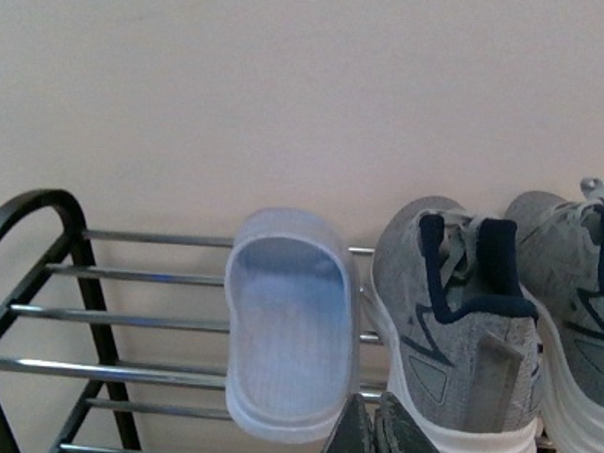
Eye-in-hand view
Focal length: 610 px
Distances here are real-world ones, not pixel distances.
Q1. Can you estimate how far the spot at pixel <484, 136> is from the spot at pixel <316, 406>?
A1. about 276 millimeters

Q2. In this picture, how far from the camera is the spot at pixel <32, 112>?
A2. about 544 millimeters

Q3. Need depth of the spot at pixel <447, 49> from the camera.
A3. about 477 millimeters

Q4. Estimate the distance between the camera and the spot at pixel <479, 339>.
A4. about 265 millimeters

Q5. How far would I have to move to get from the spot at pixel <447, 49> to the spot at pixel <479, 339> in a straight line?
A5. about 284 millimeters

Q6. In this picture, how far from the camera is the spot at pixel <316, 406>?
A6. about 352 millimeters

Q7. From the spot at pixel <32, 112>, how far is the spot at pixel <61, 2>?
A7. about 101 millimeters

